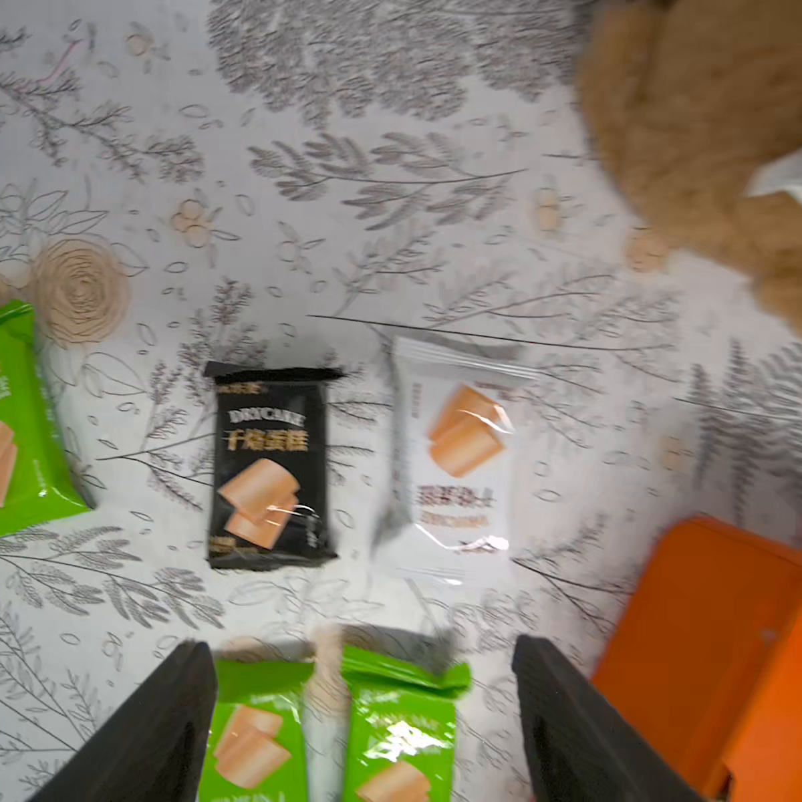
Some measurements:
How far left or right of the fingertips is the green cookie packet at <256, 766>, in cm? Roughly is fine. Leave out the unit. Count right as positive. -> -4
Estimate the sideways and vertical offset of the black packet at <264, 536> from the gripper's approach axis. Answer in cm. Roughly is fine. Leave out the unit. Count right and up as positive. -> [-3, -3]
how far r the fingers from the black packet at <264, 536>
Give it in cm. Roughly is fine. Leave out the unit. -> 9
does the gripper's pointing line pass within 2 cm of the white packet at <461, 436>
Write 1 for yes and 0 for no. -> 0
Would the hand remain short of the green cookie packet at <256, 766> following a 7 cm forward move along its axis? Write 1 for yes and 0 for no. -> 0
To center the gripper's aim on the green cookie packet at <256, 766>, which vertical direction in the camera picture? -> down
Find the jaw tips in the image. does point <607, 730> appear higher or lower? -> lower
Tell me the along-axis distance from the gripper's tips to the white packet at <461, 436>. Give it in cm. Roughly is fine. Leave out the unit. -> 9
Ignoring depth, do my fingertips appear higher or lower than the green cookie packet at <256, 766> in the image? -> higher
